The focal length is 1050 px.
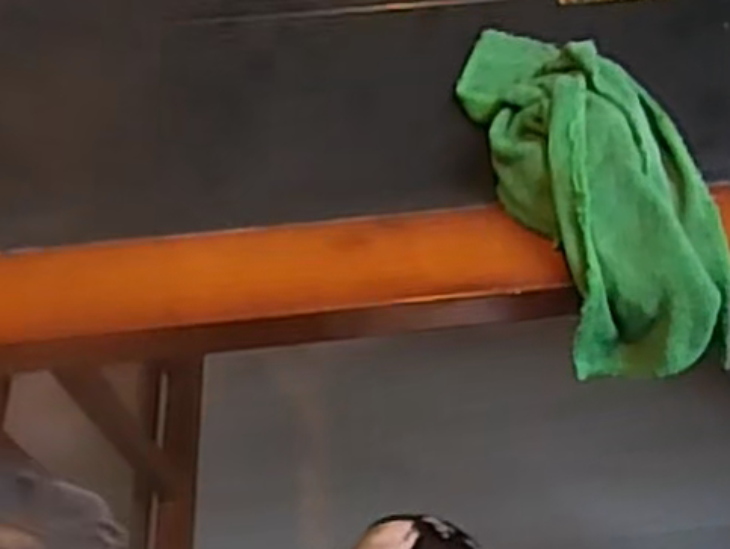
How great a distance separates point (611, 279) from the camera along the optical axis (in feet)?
1.415

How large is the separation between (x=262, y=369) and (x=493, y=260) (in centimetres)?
61.7

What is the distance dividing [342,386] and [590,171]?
0.626 metres

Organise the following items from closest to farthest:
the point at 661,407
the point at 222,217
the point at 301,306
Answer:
the point at 301,306 → the point at 222,217 → the point at 661,407

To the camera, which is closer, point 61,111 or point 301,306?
point 301,306

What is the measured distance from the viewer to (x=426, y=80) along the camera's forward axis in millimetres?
528

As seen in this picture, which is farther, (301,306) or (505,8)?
(505,8)

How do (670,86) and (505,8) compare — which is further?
(505,8)

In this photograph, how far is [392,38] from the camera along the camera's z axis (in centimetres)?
54.8

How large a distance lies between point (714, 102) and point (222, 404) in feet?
2.170

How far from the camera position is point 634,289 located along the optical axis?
42.9 cm

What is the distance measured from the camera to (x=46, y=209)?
0.507 metres

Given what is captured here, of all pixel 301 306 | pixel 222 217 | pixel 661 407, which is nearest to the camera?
pixel 301 306

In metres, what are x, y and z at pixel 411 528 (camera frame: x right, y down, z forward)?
(0.026, 0.134, 0.559)

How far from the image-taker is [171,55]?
0.554 m

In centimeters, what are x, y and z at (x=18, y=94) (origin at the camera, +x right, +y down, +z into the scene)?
(-16.3, -8.6, 54.3)

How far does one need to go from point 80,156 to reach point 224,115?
2.71 inches

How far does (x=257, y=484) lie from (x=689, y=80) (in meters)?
0.655

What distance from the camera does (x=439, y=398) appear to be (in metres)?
1.001

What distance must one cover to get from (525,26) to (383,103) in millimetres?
86

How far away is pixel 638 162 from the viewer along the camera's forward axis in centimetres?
43.5

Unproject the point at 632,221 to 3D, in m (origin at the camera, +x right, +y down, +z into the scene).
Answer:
(0.112, -0.022, 0.430)

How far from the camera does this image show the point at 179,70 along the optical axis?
549mm
